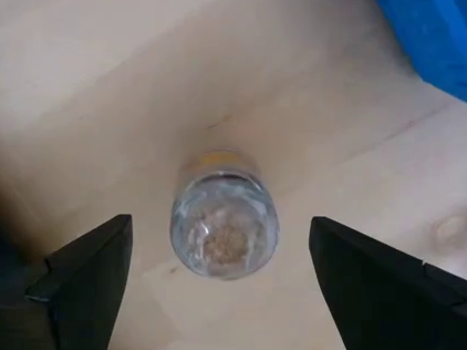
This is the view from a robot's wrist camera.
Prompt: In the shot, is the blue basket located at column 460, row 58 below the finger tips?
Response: no

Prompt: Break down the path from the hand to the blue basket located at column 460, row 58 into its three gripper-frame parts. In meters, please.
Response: right: 0.071 metres, then up: 0.050 metres, then forward: 0.013 metres

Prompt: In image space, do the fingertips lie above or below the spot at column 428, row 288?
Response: above

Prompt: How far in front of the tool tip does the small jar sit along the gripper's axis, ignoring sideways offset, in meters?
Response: roughly 0.011 metres

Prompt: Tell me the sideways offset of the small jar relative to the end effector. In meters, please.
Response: right: 0.002 metres

